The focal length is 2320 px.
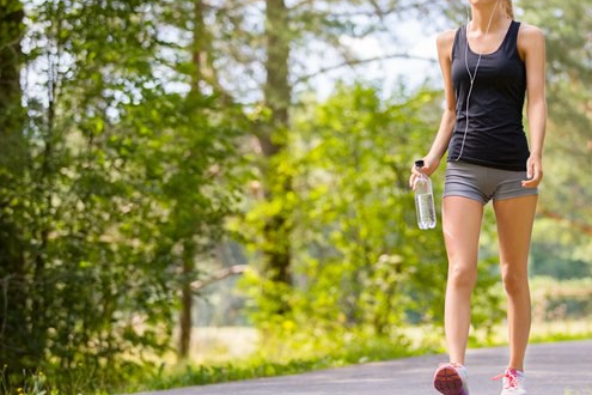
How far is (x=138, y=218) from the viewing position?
2245 centimetres

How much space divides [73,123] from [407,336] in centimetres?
729

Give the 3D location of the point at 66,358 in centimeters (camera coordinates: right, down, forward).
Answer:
(-206, 145, 2091)

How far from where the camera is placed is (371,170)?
2827cm

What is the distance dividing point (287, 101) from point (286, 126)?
1.74 meters

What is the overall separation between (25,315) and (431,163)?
9195mm

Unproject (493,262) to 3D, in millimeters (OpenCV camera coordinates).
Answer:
(2347, 775, 27542)

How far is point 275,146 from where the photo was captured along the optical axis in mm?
35146

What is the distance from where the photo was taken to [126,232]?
72.6 feet

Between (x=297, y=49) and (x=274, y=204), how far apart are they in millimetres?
6096

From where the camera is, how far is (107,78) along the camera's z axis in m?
21.8

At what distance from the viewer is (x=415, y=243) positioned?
28.1m

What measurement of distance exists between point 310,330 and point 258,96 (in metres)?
7.67

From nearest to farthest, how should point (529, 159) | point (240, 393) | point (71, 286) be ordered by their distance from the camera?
point (529, 159) → point (240, 393) → point (71, 286)

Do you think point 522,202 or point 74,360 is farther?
point 74,360

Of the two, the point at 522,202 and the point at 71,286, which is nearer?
the point at 522,202

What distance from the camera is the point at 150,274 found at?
21.9m

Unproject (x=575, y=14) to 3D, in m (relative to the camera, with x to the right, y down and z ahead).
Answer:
(4.75, -3.09, 39.25)

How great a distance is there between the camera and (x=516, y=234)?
1183cm

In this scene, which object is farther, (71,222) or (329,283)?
(329,283)

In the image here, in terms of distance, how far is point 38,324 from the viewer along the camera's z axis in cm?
2065

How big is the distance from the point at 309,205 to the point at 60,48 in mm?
7701

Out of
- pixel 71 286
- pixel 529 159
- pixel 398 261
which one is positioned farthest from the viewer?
pixel 398 261
